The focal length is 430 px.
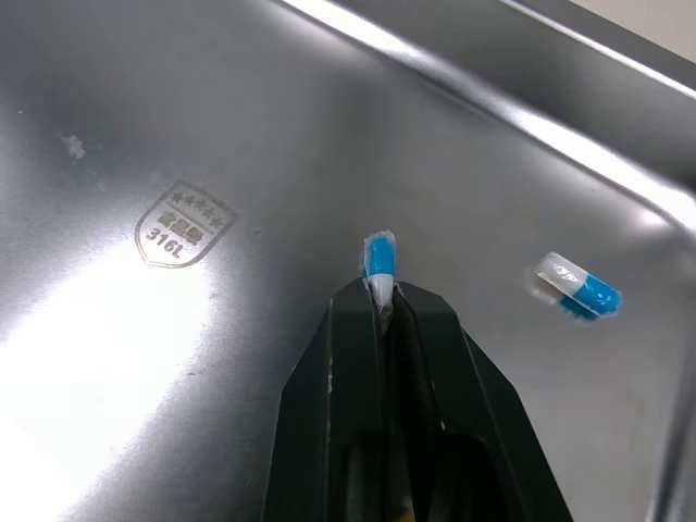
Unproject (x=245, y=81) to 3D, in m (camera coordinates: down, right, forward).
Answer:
(-0.056, -0.030, 0.128)

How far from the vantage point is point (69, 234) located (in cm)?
10.2

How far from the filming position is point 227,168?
0.377 ft

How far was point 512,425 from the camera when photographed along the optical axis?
6.1 centimetres

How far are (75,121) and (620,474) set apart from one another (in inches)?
6.45

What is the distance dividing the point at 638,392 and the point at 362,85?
0.379ft

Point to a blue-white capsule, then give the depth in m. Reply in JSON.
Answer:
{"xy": [376, 258], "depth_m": 0.106}

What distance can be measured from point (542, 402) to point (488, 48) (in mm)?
105

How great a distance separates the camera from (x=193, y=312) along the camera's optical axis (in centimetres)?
9.8

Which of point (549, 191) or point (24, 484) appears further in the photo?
point (549, 191)

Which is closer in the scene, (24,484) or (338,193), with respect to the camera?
(24,484)

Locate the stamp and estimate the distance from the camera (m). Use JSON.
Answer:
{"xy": [184, 225], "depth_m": 0.107}

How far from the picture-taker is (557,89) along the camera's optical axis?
0.13 m

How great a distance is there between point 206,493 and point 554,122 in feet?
0.46

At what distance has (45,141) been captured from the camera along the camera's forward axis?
0.11 meters

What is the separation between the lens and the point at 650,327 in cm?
11.2

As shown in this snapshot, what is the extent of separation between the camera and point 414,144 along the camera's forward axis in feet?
0.42

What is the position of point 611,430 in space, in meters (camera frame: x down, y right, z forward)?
(0.039, 0.064, 0.100)

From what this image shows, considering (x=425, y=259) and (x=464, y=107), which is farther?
(x=464, y=107)
